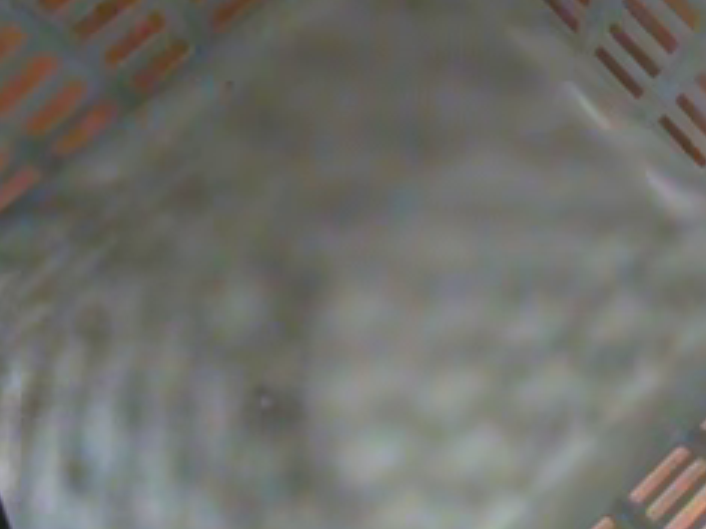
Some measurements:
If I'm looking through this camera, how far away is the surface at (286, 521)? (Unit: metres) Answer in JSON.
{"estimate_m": 0.381}

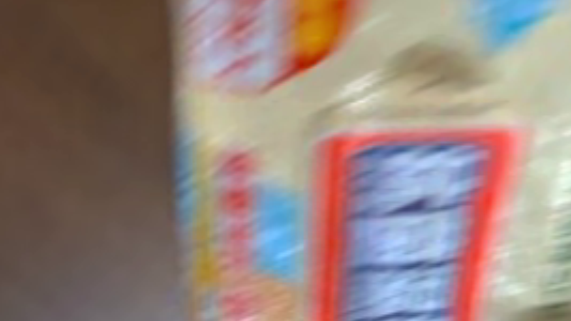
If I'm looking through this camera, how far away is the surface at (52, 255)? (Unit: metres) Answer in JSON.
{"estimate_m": 0.196}

